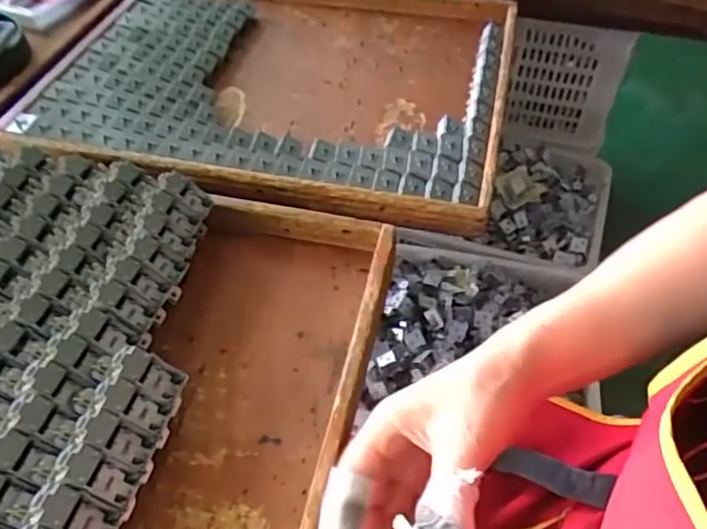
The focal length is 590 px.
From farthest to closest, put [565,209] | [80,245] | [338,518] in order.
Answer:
[565,209]
[80,245]
[338,518]

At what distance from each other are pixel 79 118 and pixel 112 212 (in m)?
0.191

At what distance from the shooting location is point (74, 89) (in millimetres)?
646

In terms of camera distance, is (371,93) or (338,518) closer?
(338,518)

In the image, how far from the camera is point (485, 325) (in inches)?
39.28

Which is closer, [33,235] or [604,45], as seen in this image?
[33,235]

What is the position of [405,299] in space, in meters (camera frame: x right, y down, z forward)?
(0.092, 0.062, 1.040)

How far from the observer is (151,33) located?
724mm

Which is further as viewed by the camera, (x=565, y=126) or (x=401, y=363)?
(x=565, y=126)

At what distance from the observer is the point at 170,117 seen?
2.010 feet

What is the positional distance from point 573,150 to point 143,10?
102.6 centimetres

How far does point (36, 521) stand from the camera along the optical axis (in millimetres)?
324

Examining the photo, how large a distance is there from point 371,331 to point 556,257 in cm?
79.9

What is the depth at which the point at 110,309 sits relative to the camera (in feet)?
1.384

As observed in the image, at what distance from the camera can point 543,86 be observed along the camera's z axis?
4.353 feet

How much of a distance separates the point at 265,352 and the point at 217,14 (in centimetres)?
48.8

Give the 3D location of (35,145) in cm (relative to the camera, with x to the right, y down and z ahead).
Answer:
(-31.5, -11.9, 59.0)

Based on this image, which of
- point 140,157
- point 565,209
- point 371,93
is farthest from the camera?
point 565,209

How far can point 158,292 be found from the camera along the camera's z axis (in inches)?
18.06

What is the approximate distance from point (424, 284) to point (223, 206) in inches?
23.98

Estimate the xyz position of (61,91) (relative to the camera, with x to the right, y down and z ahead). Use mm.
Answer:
(-317, -188, 646)

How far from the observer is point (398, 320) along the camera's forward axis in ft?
3.346

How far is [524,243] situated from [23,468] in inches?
39.47
